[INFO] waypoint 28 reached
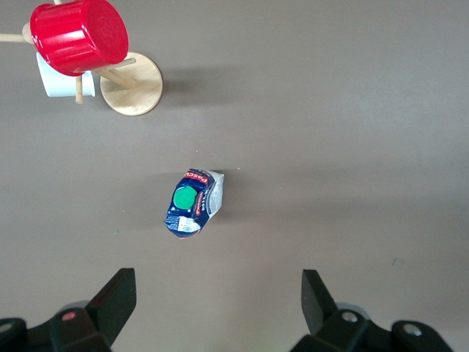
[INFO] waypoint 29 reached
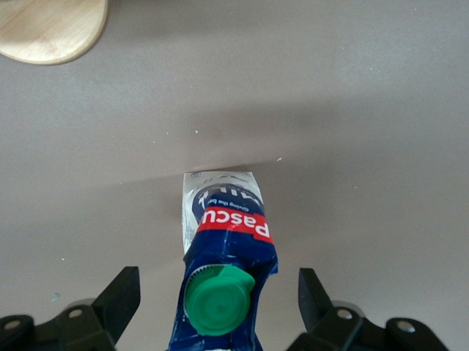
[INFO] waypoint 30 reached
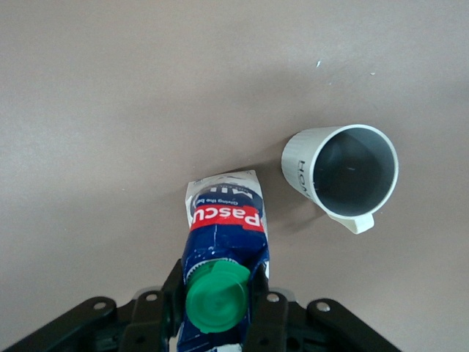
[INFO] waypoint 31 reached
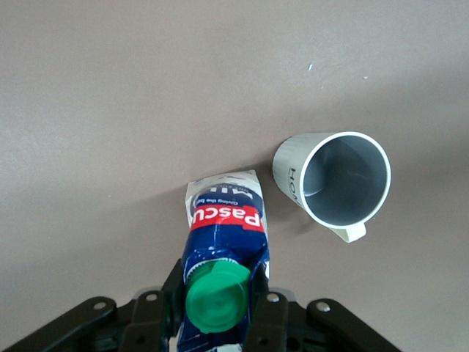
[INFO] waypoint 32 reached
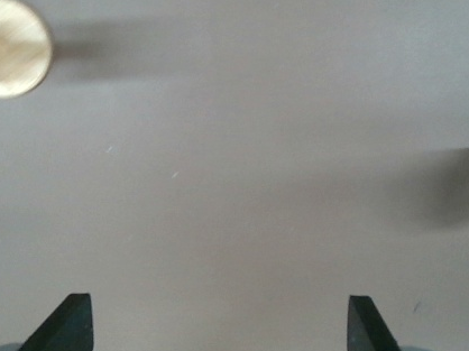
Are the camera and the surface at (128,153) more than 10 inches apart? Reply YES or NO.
YES
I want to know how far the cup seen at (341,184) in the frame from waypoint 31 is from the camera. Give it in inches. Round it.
12 inches
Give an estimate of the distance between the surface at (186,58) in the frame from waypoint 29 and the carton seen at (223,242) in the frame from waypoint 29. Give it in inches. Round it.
8 inches
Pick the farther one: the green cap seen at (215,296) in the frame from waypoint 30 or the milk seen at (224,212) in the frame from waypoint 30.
The milk
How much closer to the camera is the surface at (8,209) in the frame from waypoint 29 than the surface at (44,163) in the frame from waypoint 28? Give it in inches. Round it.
12 inches
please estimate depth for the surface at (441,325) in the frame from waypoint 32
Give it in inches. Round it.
26 inches
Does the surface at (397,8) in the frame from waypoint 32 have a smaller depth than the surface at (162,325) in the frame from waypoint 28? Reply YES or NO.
YES
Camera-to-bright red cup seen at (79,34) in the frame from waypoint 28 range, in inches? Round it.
11 inches
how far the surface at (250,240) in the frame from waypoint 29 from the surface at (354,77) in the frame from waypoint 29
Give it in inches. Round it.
10 inches
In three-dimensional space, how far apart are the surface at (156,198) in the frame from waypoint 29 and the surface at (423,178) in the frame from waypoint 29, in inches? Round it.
13 inches
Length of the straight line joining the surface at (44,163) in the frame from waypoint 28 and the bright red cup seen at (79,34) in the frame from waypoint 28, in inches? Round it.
17 inches
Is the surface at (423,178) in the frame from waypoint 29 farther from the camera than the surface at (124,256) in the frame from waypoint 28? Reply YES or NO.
NO
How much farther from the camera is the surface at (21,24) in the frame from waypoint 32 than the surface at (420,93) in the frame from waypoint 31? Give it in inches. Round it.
9 inches
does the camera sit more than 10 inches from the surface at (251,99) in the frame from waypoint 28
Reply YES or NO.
YES
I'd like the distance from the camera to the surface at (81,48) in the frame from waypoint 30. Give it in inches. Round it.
11 inches
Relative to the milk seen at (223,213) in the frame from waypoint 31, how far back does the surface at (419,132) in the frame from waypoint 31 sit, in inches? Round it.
7 inches
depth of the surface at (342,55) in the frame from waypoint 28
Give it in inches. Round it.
23 inches
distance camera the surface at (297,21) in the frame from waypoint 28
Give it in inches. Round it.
22 inches
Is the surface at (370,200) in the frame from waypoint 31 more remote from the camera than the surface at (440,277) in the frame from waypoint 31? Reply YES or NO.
NO
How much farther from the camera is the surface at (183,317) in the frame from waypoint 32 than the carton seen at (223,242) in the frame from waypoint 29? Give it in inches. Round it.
20 inches
